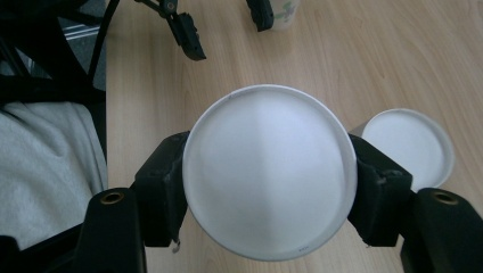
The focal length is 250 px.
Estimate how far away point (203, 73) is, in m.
0.375
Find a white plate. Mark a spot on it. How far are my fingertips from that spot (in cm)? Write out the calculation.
Where the fingertips would meet: pixel (260, 150), depth ≈ 11.2 cm
White plate: pixel (270, 172), depth ≈ 7.6 cm
Ahead = object depth - fingertip depth = 7.6 - 11.2 = -3.6 cm
Right of the fingertips ≈ 0.0 cm
Down from the fingertips ≈ 0.5 cm
Total distance = √(ahead² + right² + down²) = √((-3.6)² + 0.0² + 0.5²) = 3.6 cm
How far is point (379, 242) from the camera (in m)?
0.072
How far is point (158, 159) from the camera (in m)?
0.073
